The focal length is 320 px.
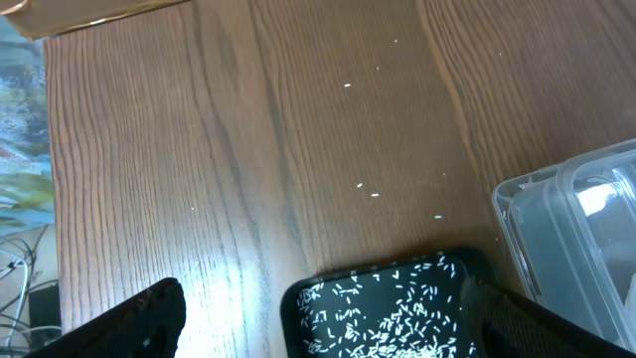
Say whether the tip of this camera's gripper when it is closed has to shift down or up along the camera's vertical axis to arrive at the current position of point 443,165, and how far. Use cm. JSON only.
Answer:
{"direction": "up", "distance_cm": 4.8}

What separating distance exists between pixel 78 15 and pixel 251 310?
0.414 metres

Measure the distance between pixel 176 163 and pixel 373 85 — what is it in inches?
9.28

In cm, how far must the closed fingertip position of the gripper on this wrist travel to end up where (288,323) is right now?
23.7

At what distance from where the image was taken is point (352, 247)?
12.82 inches

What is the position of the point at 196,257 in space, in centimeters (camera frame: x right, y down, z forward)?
(-12.8, 8.0, 33.3)

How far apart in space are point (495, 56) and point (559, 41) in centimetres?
7.5

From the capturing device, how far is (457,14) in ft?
1.232

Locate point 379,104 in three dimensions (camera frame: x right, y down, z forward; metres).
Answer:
(0.065, -0.082, 0.357)

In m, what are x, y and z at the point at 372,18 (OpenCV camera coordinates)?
(0.062, -0.191, 0.380)

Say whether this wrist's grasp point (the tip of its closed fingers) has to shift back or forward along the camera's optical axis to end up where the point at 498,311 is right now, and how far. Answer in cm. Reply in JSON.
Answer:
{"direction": "back", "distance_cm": 2.4}

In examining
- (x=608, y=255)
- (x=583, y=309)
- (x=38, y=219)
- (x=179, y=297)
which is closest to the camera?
(x=179, y=297)

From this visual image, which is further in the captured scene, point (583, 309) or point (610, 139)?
point (610, 139)

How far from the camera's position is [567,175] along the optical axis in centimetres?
22.4

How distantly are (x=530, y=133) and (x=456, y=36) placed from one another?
0.137 meters

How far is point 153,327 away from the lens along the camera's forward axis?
83 millimetres

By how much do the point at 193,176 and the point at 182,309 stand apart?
27.4cm

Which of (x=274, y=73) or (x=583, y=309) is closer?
(x=583, y=309)

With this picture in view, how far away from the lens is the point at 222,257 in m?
0.331

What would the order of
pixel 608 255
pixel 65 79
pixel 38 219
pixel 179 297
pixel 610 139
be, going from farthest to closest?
pixel 38 219, pixel 65 79, pixel 610 139, pixel 608 255, pixel 179 297

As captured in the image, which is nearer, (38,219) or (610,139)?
(610,139)

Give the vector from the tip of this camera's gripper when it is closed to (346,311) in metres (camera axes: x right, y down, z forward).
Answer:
(0.026, 0.093, 0.214)

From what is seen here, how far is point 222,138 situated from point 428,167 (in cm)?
22.6

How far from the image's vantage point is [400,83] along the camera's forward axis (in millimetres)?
361

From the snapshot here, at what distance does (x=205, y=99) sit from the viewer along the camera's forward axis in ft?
1.215

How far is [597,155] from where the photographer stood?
0.737ft

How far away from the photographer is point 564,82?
35.0 cm
